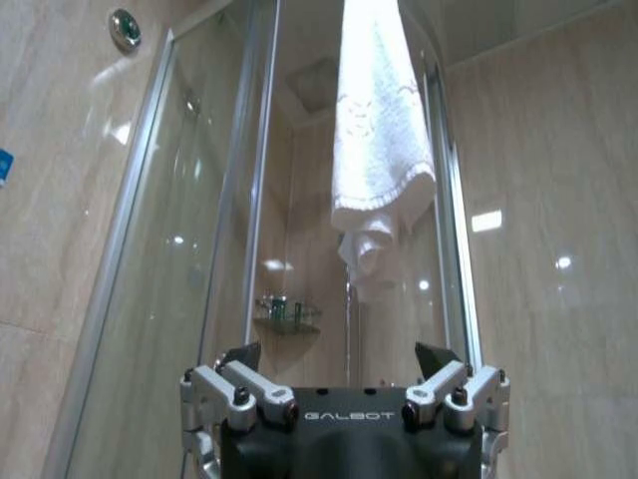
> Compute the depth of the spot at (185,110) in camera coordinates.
109.9 cm.
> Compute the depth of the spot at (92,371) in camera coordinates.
75.2 cm.
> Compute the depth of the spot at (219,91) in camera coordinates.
101.3 cm.
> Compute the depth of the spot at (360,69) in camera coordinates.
71.9 cm.
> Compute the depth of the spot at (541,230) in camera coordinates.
118.1 cm.
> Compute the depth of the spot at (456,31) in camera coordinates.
143.5 cm.
